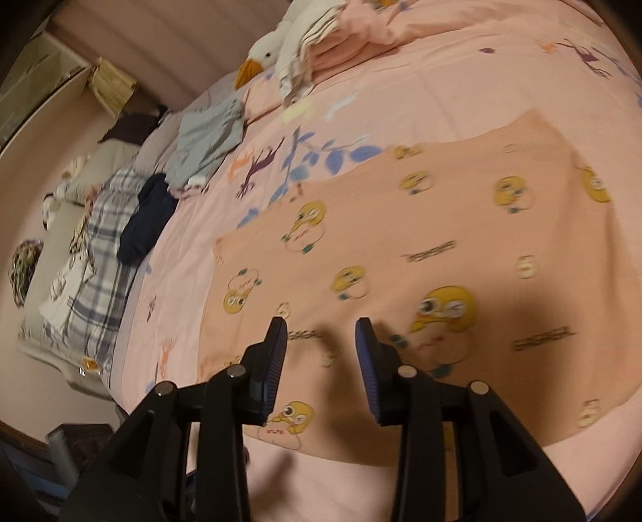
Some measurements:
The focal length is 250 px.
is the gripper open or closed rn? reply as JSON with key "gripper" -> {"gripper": "open"}
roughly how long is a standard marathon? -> About 42.2 km
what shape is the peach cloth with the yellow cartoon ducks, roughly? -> It's roughly rectangular, laid out nearly flat.
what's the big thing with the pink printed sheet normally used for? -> It's a bed, normally used for sleeping.
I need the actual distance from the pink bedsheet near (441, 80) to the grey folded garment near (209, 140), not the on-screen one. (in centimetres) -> approximately 53.6 cm
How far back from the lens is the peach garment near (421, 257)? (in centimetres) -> approximately 13.9 cm
